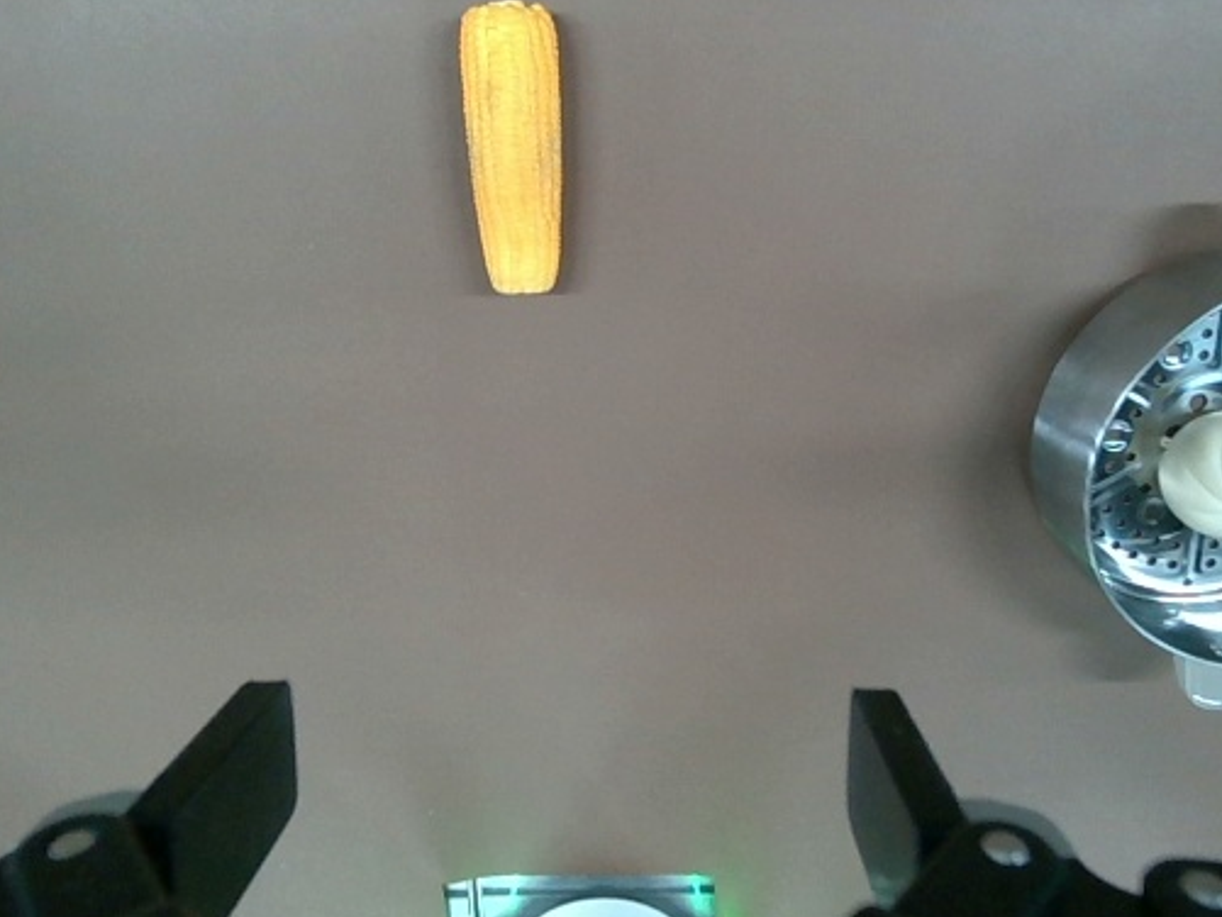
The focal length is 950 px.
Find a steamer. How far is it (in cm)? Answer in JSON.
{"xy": [1106, 418], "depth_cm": 50.3}
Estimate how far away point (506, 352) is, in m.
0.572
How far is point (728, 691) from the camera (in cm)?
64.1
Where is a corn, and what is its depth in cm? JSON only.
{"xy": [515, 145], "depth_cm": 49.3}
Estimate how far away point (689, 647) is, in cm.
63.1
